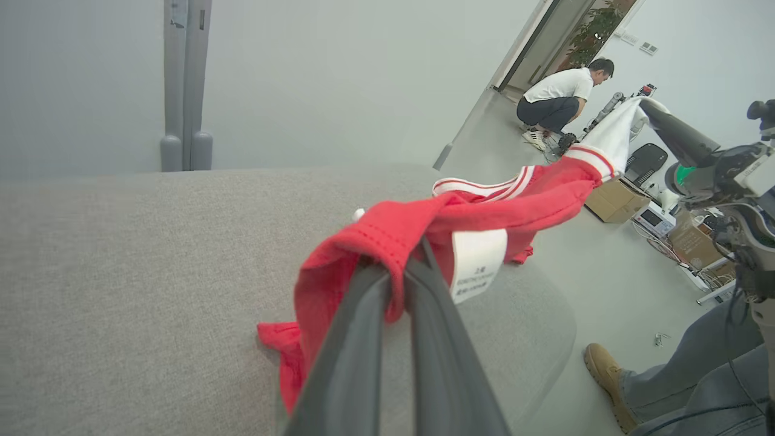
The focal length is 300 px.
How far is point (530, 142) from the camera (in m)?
3.319
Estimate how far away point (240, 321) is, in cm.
28.0
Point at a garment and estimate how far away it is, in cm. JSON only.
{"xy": [569, 83], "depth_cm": 292.4}
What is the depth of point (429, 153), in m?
1.254
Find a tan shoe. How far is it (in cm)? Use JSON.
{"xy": [603, 368], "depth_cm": 88.7}
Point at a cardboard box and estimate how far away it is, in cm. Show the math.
Position in the image: (617, 198)
Endpoints: (601, 218), (631, 185)
Apparent span = sqrt((631 - 601)**2 + (218 - 185)**2) = 45 px
Real span ~ 31.2 cm
Distance = focal length * real span / apparent span = 300 * 31.2 / 45 = 208.0 cm
